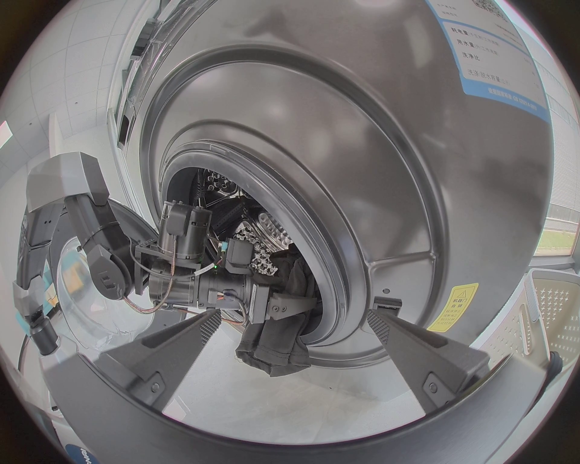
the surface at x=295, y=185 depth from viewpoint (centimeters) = 9
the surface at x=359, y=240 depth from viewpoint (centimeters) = 9
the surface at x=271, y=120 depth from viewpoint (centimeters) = 7
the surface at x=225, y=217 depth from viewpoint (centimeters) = 46
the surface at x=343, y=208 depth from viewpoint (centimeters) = 8
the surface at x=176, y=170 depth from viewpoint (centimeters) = 14
